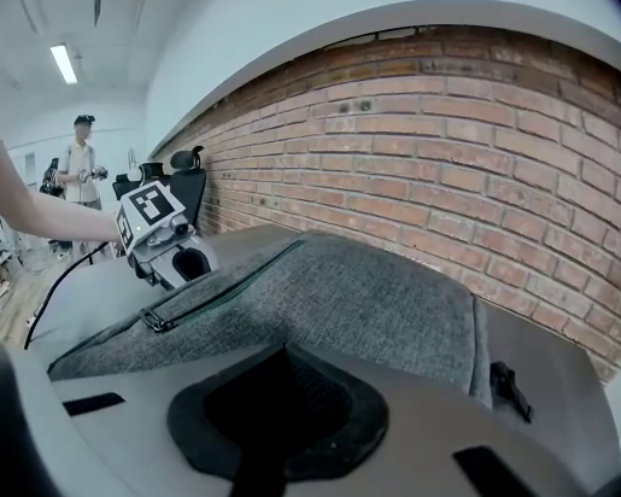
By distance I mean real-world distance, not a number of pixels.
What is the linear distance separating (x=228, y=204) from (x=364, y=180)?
0.843m

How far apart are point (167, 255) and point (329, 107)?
0.626 metres

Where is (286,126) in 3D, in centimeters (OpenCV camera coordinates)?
(-8.4, -48.6, 64.2)

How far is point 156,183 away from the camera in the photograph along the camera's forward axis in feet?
0.668

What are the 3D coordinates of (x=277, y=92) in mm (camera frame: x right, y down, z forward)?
(-116, -653, 619)

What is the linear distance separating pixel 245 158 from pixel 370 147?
642 mm

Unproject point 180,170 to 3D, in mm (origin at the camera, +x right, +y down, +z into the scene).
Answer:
(-932, -581, 1073)

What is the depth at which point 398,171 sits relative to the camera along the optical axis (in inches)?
18.08

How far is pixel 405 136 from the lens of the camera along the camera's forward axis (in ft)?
1.381

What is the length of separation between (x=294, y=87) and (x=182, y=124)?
4.038ft

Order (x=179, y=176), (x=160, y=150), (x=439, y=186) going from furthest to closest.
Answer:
(x=160, y=150) > (x=179, y=176) > (x=439, y=186)

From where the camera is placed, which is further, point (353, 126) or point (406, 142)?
point (353, 126)

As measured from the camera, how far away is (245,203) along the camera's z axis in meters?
0.921

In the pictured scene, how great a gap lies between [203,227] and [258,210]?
33.56 inches

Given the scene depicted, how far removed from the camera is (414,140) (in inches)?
16.19

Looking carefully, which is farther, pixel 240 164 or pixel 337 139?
pixel 240 164

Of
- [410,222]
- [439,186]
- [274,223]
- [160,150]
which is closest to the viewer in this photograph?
[439,186]

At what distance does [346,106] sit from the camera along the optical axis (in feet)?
1.600

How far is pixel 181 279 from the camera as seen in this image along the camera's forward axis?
0.690 feet

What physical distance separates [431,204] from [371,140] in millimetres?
239

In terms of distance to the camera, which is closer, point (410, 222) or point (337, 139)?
point (410, 222)

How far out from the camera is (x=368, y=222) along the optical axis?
0.546 m

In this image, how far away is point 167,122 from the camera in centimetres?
127.7
